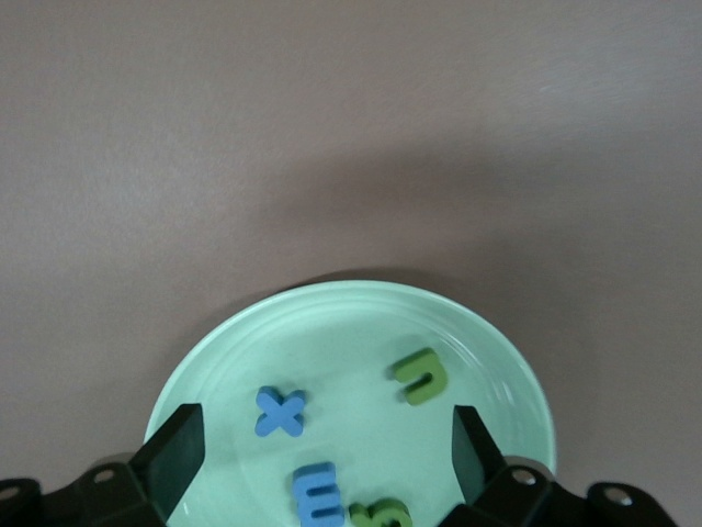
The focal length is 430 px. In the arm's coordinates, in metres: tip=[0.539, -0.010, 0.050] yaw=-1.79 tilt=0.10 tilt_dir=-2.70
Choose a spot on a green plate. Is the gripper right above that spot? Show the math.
Green plate: at (329, 329)
Going straight down, the gripper lands at: (327, 371)
Gap right in the picture ≈ 0.001 m
Gap up in the picture ≈ 0.023 m
Picture right, in the arm's axes = (cos(yaw), sin(yaw)) = (cos(-1.79), sin(-1.79)) = (-0.217, -0.976)
Picture up, in the arm's axes = (-sin(yaw), cos(yaw)) = (0.976, -0.217)
Move = gap right × picture right + gap up × picture up = 0.001 × (-0.217, -0.976) + 0.023 × (0.976, -0.217) = (0.022, -0.006) m
Goal = tip + move = (0.539, -0.010) + (0.022, -0.006) = (0.561, -0.016) m
Distance to move = √(0.022² + (-0.006)²) = 0.023 m
Lined up (within 0.02 m)? 0.023 ≥ 0.02, so no
